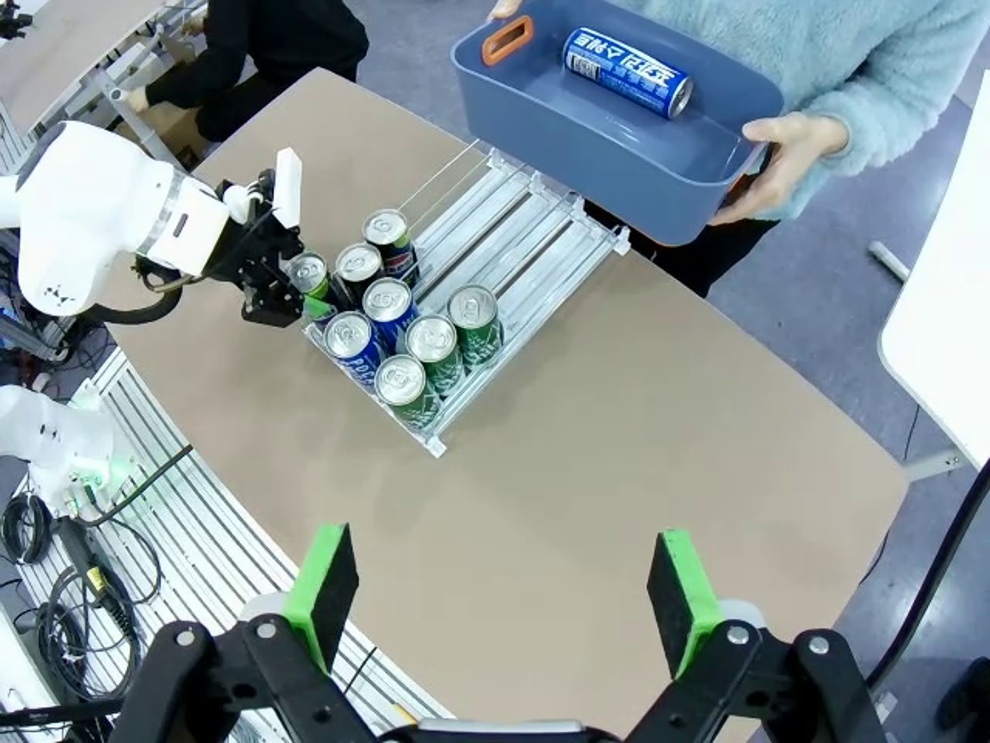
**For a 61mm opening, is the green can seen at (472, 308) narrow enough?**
yes

